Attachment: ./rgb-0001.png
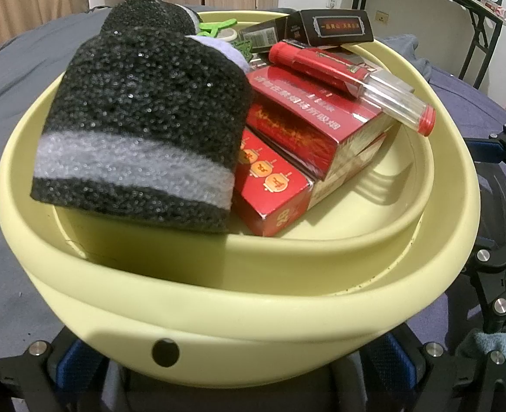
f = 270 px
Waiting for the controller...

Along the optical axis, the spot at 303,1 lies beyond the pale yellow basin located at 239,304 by one hundred forty-three centimetres.
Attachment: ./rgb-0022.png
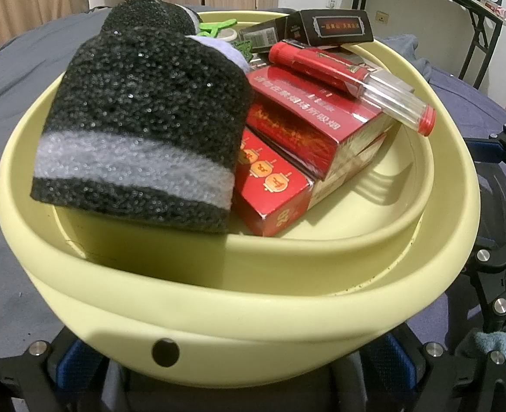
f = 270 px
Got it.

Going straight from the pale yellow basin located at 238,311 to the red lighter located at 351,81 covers nine centimetres.
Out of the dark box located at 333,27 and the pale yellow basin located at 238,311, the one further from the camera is the dark box.
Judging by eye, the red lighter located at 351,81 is nine centimetres from the camera.
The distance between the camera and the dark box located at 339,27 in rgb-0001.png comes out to eleven centimetres.
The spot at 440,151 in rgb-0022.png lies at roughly eleven centimetres from the camera.
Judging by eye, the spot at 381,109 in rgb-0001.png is nine centimetres from the camera.
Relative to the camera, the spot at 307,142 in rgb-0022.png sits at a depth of nine centimetres.
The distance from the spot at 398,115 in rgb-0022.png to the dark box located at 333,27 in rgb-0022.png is six centimetres.
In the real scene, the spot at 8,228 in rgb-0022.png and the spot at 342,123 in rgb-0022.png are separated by twelve centimetres, point to point.
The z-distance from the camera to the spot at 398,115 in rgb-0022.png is nine centimetres.
